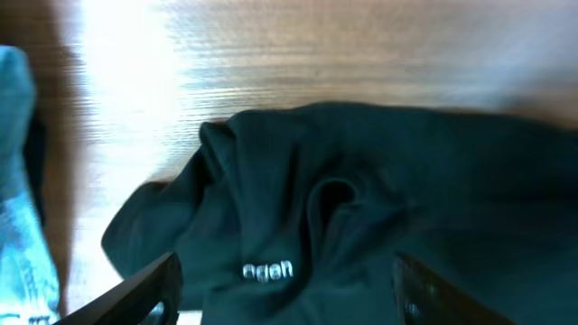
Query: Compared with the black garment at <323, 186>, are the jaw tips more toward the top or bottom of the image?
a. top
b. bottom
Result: b
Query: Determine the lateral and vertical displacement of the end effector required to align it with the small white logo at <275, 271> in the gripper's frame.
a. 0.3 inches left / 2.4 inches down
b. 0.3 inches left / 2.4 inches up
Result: a
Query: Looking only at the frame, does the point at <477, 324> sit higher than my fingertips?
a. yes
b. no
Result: b
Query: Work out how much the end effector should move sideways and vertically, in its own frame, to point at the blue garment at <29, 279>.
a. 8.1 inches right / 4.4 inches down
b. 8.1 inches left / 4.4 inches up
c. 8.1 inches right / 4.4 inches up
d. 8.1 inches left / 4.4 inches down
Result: d
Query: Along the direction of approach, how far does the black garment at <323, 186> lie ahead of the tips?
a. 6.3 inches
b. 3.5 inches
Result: b
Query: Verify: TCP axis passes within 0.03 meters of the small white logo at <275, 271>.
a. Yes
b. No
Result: b
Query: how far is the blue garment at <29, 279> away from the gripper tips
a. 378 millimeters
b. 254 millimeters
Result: b
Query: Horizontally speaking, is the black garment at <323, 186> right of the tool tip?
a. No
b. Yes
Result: b
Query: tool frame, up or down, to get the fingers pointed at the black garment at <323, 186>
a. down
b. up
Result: a
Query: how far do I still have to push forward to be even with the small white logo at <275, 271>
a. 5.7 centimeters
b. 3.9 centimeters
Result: a
